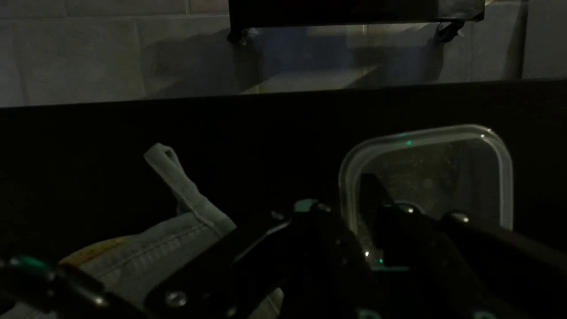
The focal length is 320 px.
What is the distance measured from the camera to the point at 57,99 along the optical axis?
0.79 metres

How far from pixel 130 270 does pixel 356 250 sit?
136 mm

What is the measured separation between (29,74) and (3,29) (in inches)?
4.24

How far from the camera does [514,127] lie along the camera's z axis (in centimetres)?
19.4

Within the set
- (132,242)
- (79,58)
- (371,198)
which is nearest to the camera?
(371,198)

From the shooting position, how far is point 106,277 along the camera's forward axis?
175mm

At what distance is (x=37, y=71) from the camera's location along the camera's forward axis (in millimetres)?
770

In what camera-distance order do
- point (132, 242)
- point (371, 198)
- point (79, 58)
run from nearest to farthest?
point (371, 198) → point (132, 242) → point (79, 58)

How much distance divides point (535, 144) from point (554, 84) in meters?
0.04

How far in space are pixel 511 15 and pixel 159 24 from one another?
870mm

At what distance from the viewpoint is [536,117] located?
0.19 meters

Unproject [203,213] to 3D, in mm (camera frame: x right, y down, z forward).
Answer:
(-45, 28, 176)

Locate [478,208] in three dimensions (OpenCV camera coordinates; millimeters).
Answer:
(105, 26, 178)

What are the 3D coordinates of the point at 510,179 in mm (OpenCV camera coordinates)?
(113, 9, 165)

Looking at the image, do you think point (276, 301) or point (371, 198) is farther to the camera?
point (276, 301)

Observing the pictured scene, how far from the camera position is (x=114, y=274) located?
17.5 centimetres

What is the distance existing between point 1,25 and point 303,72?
0.70 metres

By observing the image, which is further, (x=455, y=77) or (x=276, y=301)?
(x=455, y=77)

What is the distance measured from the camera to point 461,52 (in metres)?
0.83

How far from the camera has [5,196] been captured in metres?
0.18

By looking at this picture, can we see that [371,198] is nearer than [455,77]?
Yes

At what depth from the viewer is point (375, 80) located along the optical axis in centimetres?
82.4

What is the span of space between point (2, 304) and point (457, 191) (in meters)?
0.26
